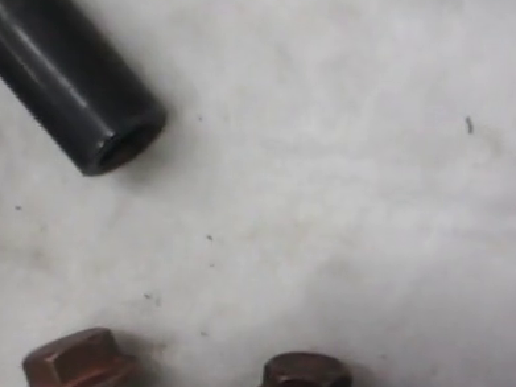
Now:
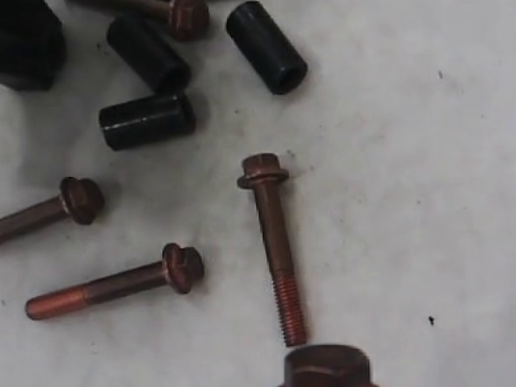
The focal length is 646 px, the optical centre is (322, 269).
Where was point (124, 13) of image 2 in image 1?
out of view
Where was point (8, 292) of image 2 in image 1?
out of view
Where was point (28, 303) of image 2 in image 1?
out of view
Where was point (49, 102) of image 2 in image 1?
out of view
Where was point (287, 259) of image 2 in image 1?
out of view
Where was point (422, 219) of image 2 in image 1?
out of view
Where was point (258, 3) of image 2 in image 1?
out of view
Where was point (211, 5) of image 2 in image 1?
out of view
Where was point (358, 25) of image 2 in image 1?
out of view
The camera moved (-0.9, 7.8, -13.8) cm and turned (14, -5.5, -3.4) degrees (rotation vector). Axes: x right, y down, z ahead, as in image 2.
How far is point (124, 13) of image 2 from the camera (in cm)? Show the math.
Same point in image 1: out of view, so can't triangulate
Estimated depth ≈ 26.5 cm
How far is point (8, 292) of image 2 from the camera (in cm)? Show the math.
Same point in image 1: out of view, so can't triangulate
Estimated depth ≈ 26.4 cm
